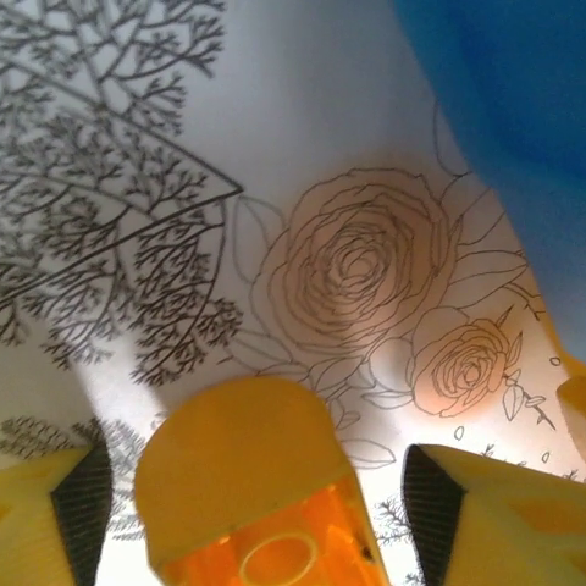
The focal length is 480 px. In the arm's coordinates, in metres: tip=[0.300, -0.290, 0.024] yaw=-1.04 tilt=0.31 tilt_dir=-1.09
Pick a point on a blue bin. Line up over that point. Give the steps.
Blue bin: at (531, 76)
Where the gripper would land: (256, 467)
Offset right in the picture ≈ 0.018 m
Offset up in the picture ≈ 0.070 m
Picture right, in the arm's axes = (cos(yaw), sin(yaw)) = (cos(-1.04), sin(-1.04)) = (0.506, -0.862)
Picture up, in the arm's axes = (-sin(yaw), cos(yaw)) = (0.862, 0.506)
Move = offset right * picture right + offset up * picture up = 0.018 * (0.506, -0.862) + 0.070 * (0.862, 0.506) = (0.069, 0.020) m
New position = tip + move = (0.300, -0.290) + (0.069, 0.020) = (0.369, -0.270) m
Length of the move = sqrt(0.069^2 + 0.020^2) = 0.072 m
Already lined up (within 0.02 m)? 0.072 >= 0.02, so no
